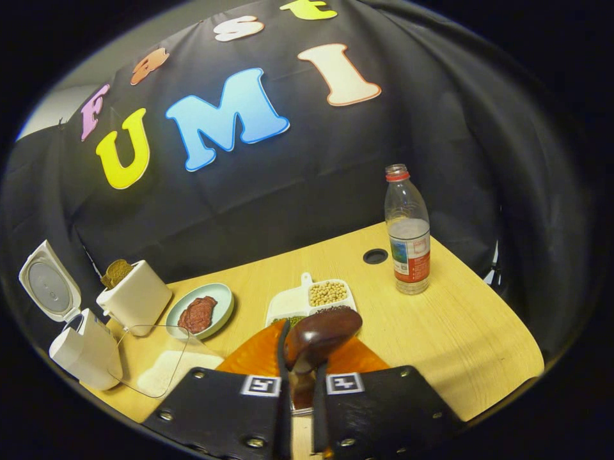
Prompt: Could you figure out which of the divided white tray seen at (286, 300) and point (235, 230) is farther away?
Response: Point (235, 230).

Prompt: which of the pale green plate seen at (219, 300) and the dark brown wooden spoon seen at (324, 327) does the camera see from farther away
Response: The pale green plate.

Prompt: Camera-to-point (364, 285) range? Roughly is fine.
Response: 0.35 m.

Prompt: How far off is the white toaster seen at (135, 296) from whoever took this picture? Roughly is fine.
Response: 0.37 m.

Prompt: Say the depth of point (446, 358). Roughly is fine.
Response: 0.15 m.

